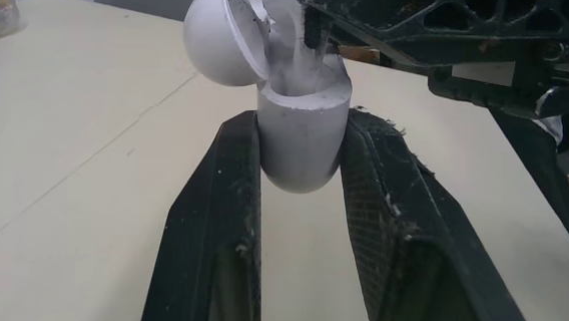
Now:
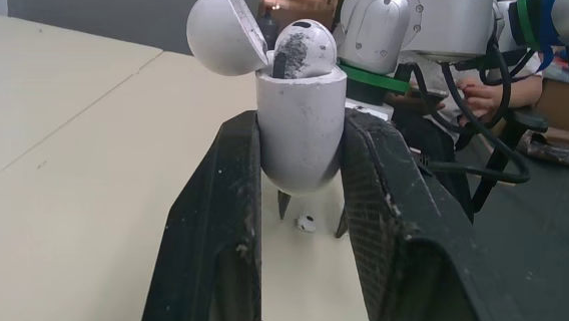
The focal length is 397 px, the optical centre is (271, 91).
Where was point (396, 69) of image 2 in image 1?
moved
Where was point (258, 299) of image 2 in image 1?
on the gripper
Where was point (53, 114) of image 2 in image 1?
[138, 96]
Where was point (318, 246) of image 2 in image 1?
hidden
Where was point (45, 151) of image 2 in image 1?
[132, 132]
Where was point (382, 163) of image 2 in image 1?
on the gripper
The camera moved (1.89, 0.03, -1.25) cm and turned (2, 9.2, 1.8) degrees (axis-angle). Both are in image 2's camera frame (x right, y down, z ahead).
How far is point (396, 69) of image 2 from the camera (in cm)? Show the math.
Match in image 1: it moved, so can't triangulate
Depth ≈ 29.9 cm
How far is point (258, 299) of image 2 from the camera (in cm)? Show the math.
Match in image 1: it moves with the camera, so can't triangulate
Depth ≈ 6.5 cm
